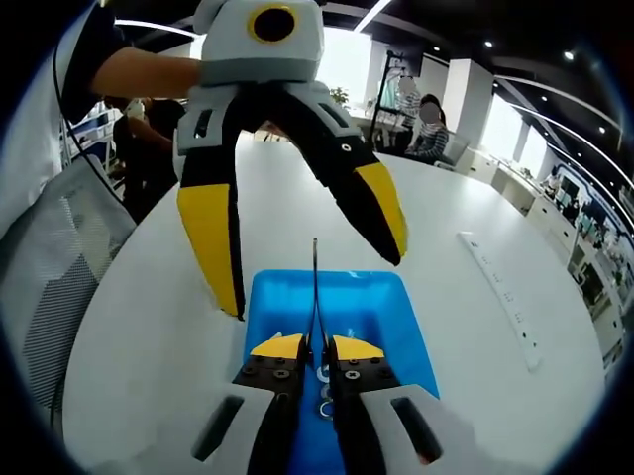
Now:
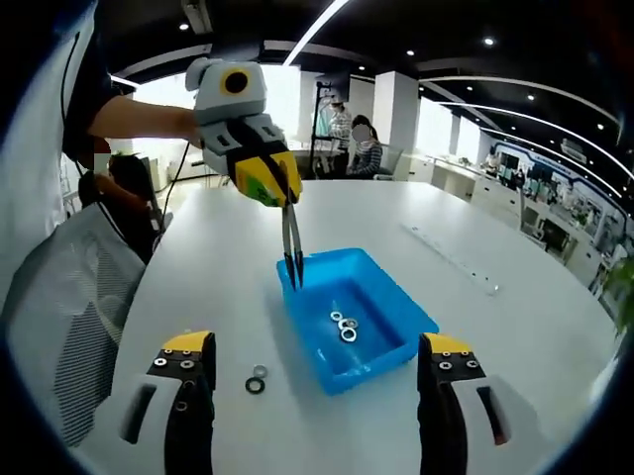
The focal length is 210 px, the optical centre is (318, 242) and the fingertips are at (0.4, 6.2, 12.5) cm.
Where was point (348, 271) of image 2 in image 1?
[373, 303]
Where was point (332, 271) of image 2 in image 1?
[355, 299]
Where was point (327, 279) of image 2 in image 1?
[347, 308]
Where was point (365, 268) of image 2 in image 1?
[392, 304]
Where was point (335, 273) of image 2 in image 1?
[358, 302]
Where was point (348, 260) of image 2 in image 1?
[377, 289]
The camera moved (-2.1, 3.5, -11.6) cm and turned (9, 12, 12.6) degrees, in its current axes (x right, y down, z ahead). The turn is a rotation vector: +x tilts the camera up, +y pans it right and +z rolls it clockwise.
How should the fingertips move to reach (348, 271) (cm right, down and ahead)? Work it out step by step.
In image 1: (373, 303)
Lens distortion: small
Without the rotation = (373, 303) rotated by (-9, -12, -12.6) degrees = (345, 328)
Disparity in y = 328 - 271 = 57 px
Pixels from centre = 328 - 242 = 86 px
Depth = (focal length * move down - pixels from centre * move ahead) / disparity = (210 * 3.5 - 86 * (-11.6)) / 57 = (735 - (-997.6)) / 57 = 1732.6 / 57 = 30.4 cm
Right of the camera = (x - centre x) * depth / focal length = (348 - 318) * 30.4 / 210 = 4.3 cm
Down from the camera = (y - centre y) * depth / focal length = (271 - 242) * 30.4 / 210 = 4.2 cm
From the fingertips = (right, down, depth) - fingertips = (4.3, 4.2, 30.4) - (0.4, 6.2, 12.5) = (3.9, -2.0, 17.9) cm
Between the fingers? no
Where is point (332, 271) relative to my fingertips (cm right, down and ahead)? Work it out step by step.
In image 1: (355, 299)
Lens distortion: small
Without the rotation = (355, 299) rotated by (-9, -12, -12.6) degrees = (327, 329)
Disparity in y = 329 - 271 = 58 px
Pixels from centre = 329 - 242 = 87 px
Depth = (focal length * move down - pixels from centre * move ahead) / disparity = (210 * 3.5 - 87 * (-11.6)) / 58 = (735 - (-1009.2)) / 58 = 1744.2 / 58 = 30.1 cm
Right of the camera = (x - centre x) * depth / focal length = (332 - 318) * 30.1 / 210 = 2.0 cm
Down from the camera = (y - centre y) * depth / focal length = (271 - 242) * 30.1 / 210 = 4.2 cm
From the fingertips = (right, down, depth) - fingertips = (2.0, 4.2, 30.1) - (0.4, 6.2, 12.5) = (1.6, -2.0, 17.6) cm
Between the fingers? no
